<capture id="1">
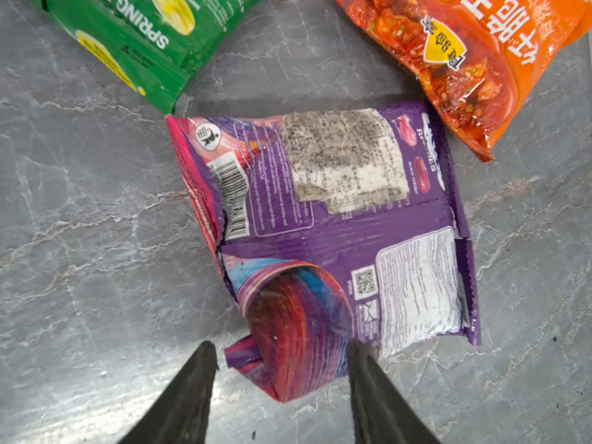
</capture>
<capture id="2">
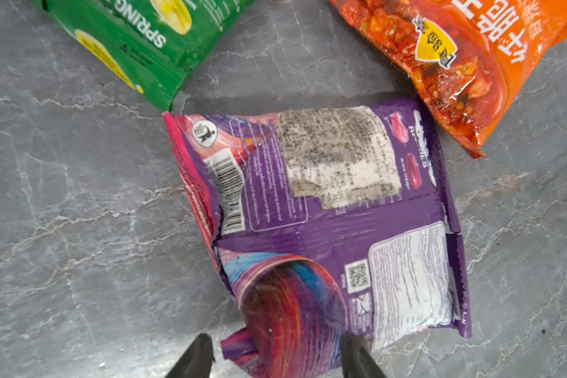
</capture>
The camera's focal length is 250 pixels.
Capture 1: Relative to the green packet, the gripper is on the right.
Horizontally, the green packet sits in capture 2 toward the left.
